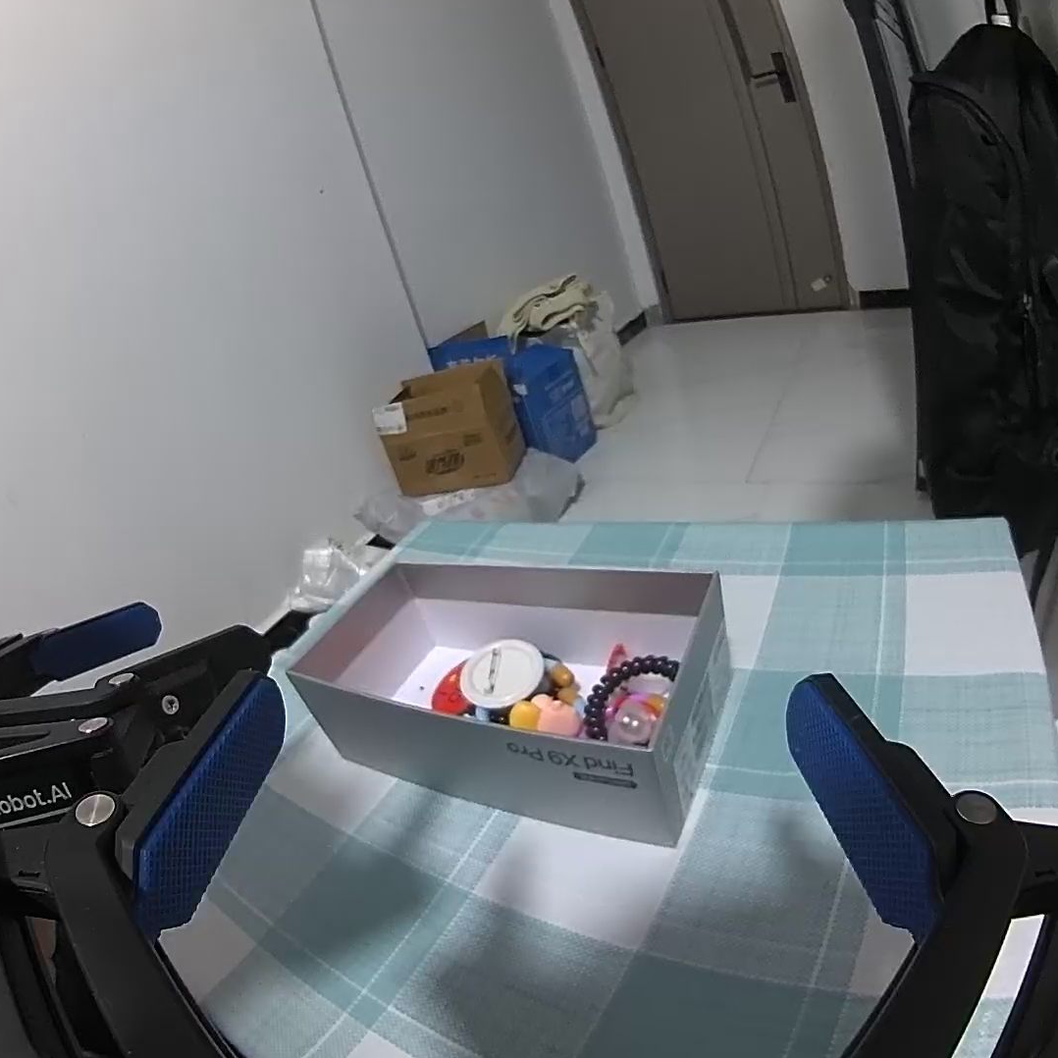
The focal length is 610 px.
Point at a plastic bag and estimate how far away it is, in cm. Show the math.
Position in the image: (546, 481)
Edge pixels: (358, 508), (580, 480)
Size in the image = √((580 − 358)² + (508 − 480)²) = 224 px
True size ≈ 49.8 cm
Depth = focal length × true size ÷ size in the image = 610 × 49.8 ÷ 224 = 135.6 cm
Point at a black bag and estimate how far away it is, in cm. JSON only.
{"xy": [1003, 251], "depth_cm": 29.8}
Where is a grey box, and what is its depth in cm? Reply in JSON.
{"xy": [365, 671], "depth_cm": 30.4}
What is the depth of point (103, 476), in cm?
82.4
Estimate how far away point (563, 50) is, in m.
2.02
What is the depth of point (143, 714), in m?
0.11
